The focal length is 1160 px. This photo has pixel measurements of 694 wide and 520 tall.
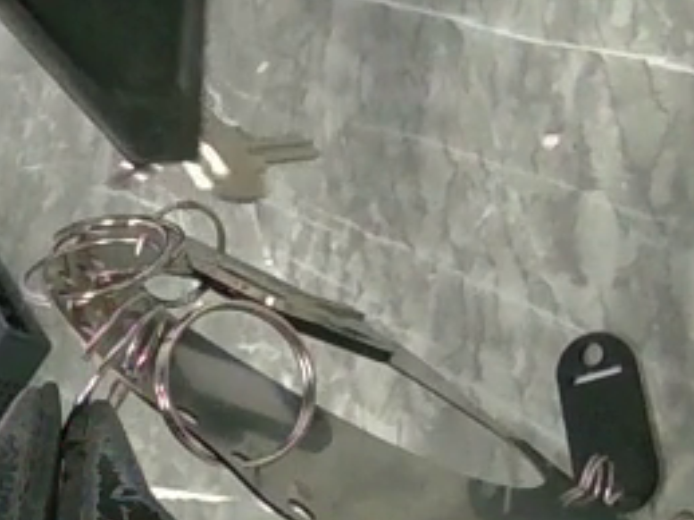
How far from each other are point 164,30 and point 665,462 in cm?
18.0

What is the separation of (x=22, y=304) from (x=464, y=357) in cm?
22.4

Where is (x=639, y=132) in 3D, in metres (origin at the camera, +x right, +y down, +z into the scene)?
(0.078, -0.035, 0.341)

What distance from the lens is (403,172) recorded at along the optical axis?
38.8cm

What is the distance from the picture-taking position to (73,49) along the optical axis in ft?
0.640

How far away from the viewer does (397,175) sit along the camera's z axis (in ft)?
1.277

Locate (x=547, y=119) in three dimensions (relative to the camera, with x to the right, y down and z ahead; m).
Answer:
(0.057, -0.041, 0.359)

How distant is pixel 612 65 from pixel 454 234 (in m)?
0.066

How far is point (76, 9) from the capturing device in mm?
193

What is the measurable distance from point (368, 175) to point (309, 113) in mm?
41

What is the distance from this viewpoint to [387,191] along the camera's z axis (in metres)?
0.391

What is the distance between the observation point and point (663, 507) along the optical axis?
1.009 ft

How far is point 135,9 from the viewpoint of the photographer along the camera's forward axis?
196mm

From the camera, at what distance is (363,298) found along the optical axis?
385 millimetres

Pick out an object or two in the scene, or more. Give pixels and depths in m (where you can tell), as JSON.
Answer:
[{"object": "black tag", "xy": [604, 414], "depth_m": 0.321}, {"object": "silver key", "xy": [253, 156]}]
